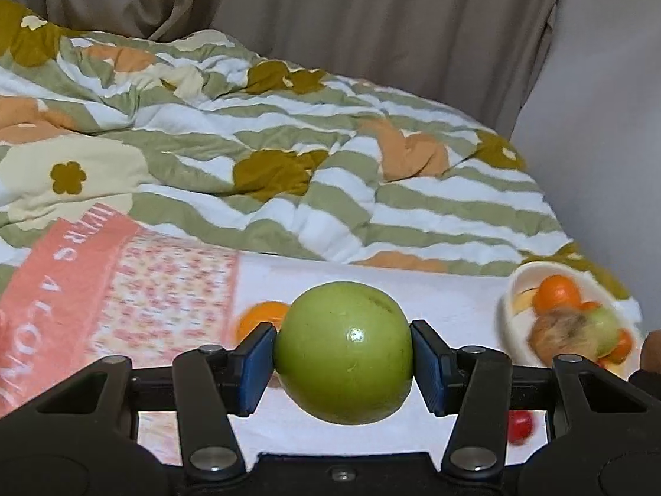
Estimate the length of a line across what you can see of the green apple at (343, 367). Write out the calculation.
Physical size: about 4.7 cm
Opposite edges: (343, 281), (343, 425)
Size in pixels = 425 - 281 = 144 px
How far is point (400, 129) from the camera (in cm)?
114.0
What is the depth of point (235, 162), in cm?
82.2
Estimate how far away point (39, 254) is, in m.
0.326
